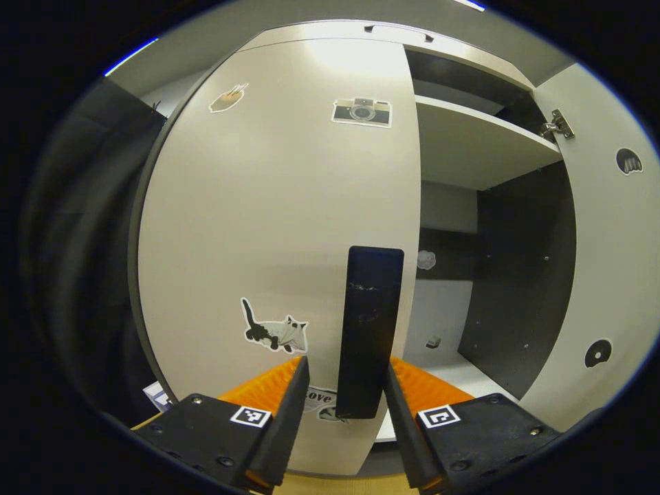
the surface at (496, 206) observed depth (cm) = 34.9
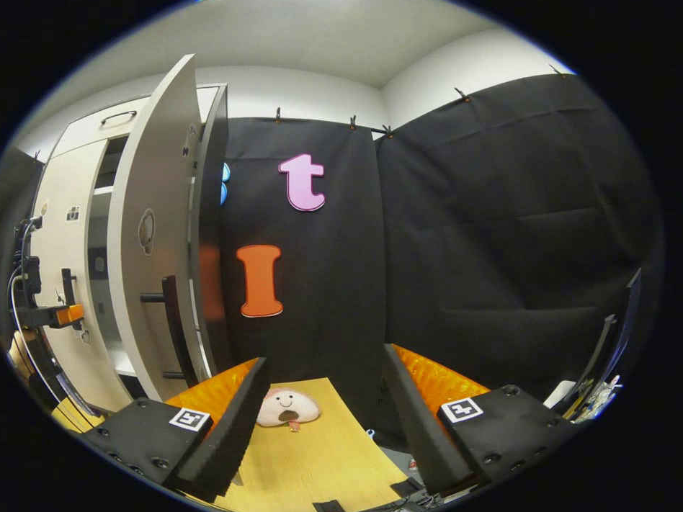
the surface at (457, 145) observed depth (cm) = 23.1
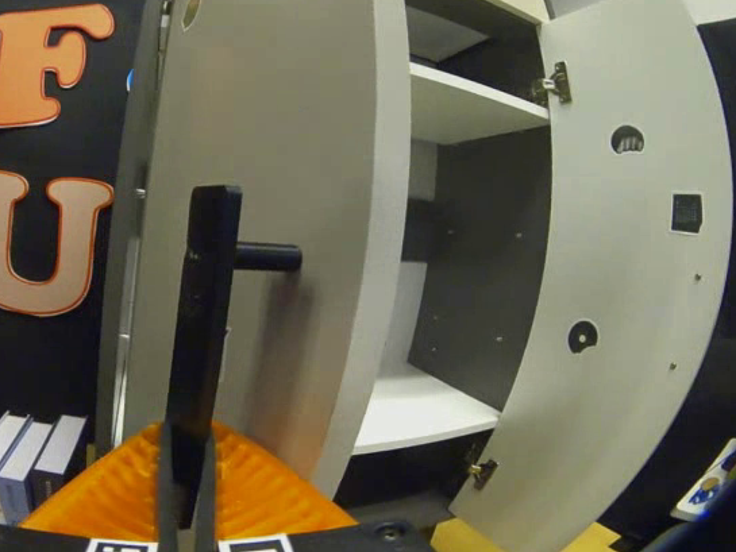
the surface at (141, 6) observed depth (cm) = 55.9
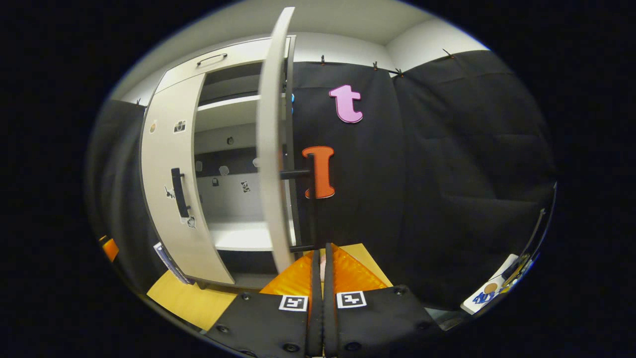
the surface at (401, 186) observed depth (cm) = 29.3
